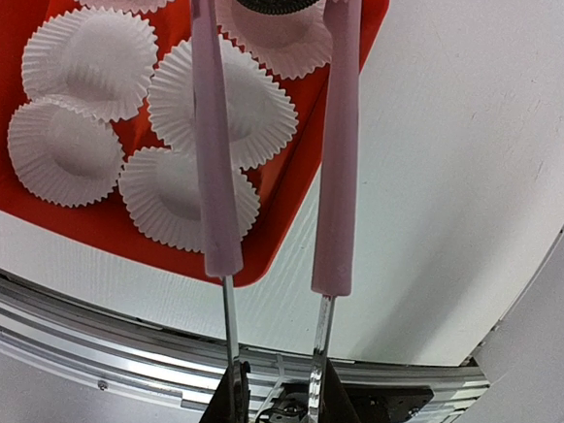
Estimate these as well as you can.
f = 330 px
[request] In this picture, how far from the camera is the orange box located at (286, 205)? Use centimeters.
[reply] Somewhere near 17.7 cm.
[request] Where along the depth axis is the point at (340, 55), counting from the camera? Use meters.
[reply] 0.070 m from the camera.
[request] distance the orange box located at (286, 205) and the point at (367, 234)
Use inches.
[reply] Approximately 3.7 in.
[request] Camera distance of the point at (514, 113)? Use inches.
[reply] It's roughly 8.3 in from the lens.
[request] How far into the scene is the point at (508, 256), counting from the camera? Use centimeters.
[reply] It's 28.0 cm away.
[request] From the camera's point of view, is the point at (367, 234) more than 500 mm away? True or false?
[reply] False.
